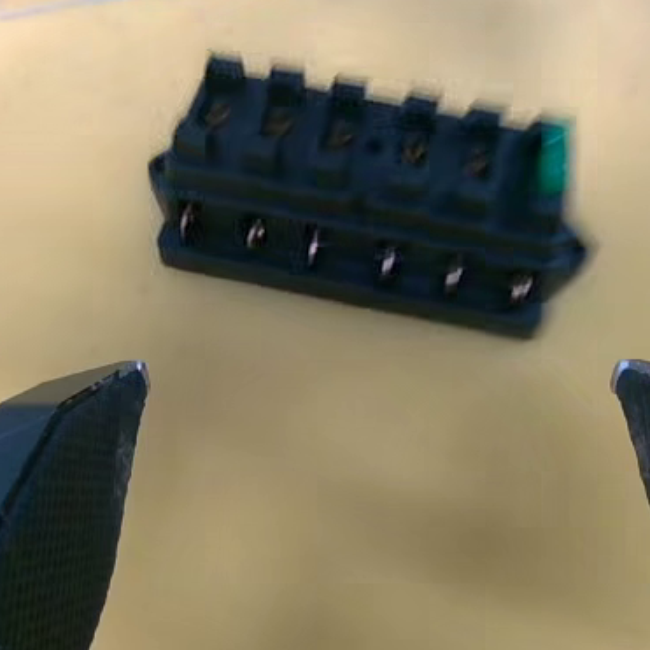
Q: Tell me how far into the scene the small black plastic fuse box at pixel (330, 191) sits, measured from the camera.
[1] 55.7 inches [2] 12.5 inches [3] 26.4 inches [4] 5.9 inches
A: [4]
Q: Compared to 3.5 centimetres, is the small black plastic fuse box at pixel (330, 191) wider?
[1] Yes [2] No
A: [1]
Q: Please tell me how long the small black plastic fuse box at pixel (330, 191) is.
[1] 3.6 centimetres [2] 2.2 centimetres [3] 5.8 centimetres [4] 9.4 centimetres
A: [4]
